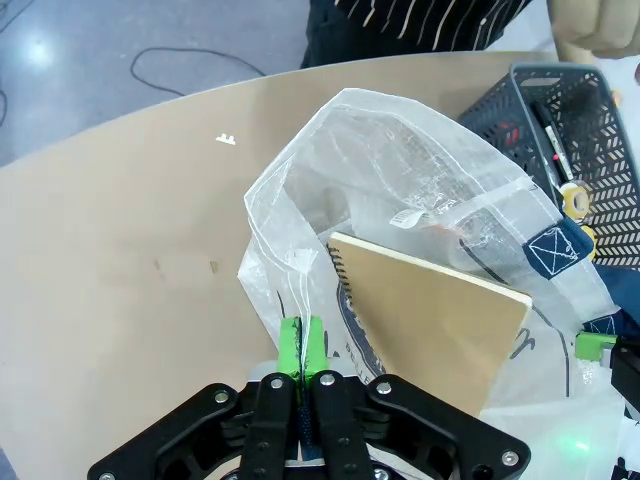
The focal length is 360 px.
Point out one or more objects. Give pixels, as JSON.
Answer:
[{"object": "tan notebook", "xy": [430, 320]}]

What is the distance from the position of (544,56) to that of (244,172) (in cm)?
56.5

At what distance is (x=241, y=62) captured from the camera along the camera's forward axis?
126.9cm

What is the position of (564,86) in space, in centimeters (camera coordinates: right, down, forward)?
(34.2, -22.2, 39.0)

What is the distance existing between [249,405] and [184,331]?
277 mm

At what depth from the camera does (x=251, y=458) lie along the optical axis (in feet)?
0.236

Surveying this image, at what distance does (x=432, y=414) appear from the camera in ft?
0.295

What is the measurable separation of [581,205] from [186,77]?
1327 mm

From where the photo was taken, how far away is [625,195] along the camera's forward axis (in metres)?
0.362

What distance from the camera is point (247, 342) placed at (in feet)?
1.187

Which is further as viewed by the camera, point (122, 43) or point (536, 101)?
point (122, 43)

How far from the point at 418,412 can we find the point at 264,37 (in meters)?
1.519

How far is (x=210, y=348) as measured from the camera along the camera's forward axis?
35.4 cm

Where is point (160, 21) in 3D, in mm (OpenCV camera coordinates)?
(-667, -937, 1215)

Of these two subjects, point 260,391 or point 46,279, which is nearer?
point 260,391

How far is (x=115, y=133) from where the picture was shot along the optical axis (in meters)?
0.346

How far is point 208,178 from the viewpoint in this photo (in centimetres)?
36.5

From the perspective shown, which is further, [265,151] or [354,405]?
[265,151]
